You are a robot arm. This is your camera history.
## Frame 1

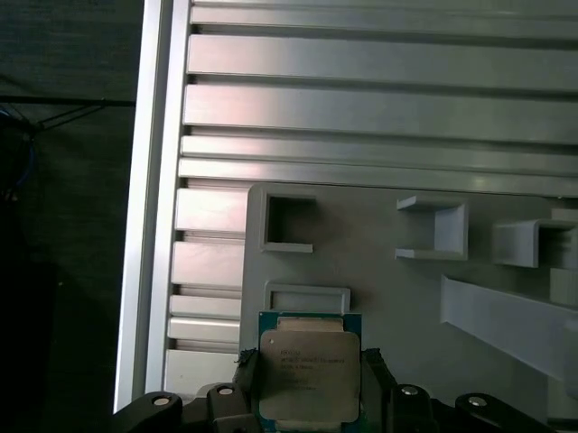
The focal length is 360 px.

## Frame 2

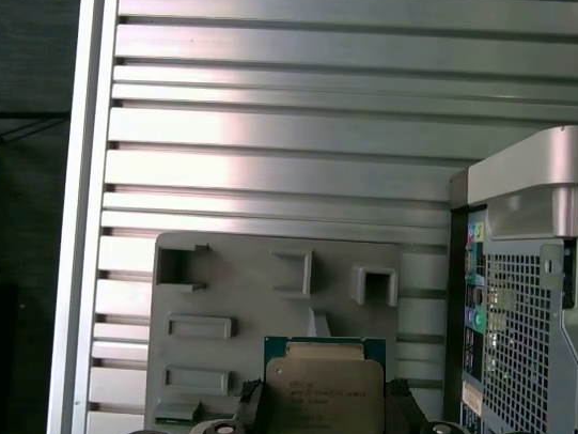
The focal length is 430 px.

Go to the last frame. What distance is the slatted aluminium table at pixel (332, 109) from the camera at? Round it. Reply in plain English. The range from the camera to the slatted aluminium table at pixel (332, 109) is 39 centimetres.
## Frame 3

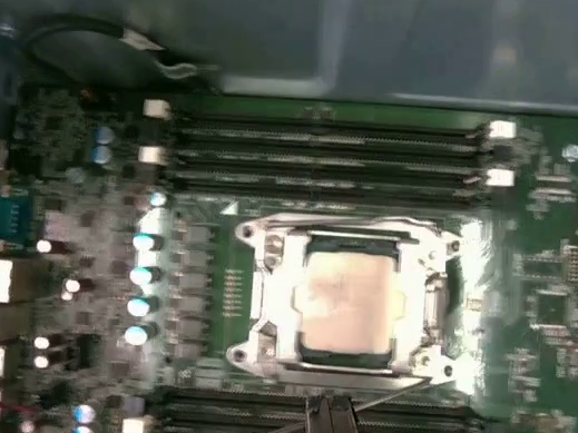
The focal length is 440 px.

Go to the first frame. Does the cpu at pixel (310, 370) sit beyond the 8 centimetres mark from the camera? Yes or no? Yes.
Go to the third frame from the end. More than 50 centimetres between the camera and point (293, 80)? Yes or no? No.
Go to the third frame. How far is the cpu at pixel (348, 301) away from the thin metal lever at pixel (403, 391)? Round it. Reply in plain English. The distance separating the cpu at pixel (348, 301) and the thin metal lever at pixel (403, 391) is roughly 5 centimetres.
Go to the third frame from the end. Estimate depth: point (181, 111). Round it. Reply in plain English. The camera is separated from point (181, 111) by 27 centimetres.
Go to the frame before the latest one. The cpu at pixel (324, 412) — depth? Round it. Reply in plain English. Seen from the camera, the cpu at pixel (324, 412) lies at a depth of 15 centimetres.
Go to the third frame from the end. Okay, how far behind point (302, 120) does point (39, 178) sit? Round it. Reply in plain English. The depth gap between point (302, 120) and the farther point (39, 178) is 87 centimetres.
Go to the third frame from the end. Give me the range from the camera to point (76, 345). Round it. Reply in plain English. The z-distance from the camera to point (76, 345) is 110 centimetres.
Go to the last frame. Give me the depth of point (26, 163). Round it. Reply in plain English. The distance between the camera and point (26, 163) comes out to 20 centimetres.
